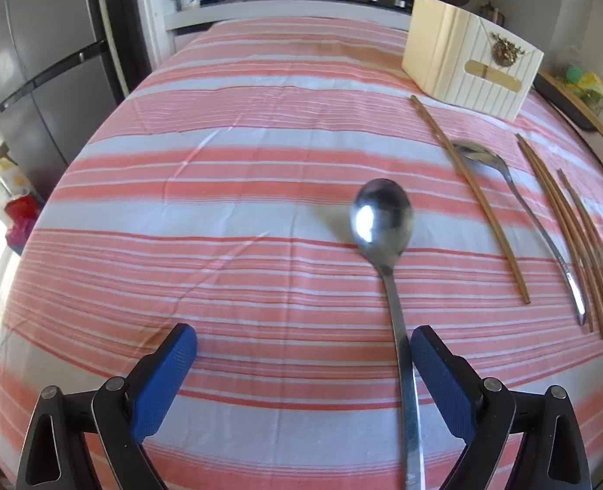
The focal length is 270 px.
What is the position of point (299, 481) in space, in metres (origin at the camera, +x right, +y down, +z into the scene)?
(-0.001, 0.093, 0.076)

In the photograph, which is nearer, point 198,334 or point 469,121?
point 198,334

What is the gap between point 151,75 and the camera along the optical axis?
0.952ft

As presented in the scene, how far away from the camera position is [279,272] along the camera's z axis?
0.129 m

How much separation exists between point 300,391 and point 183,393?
5.0 cm

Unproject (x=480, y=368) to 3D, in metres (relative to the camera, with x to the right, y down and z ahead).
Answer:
(0.090, 0.061, 0.102)

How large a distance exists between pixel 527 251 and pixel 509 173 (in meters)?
0.093

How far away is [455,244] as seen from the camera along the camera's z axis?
5.65 inches

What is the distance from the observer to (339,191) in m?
0.161

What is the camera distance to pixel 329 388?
10.0 centimetres

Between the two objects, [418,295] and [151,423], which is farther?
[418,295]

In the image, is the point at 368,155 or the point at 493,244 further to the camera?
the point at 368,155

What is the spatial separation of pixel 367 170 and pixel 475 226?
8.3 centimetres

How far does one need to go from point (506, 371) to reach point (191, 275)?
0.174m

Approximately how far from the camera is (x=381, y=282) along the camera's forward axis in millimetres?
128

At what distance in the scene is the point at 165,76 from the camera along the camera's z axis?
0.276 m

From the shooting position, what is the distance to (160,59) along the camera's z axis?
20.64 inches
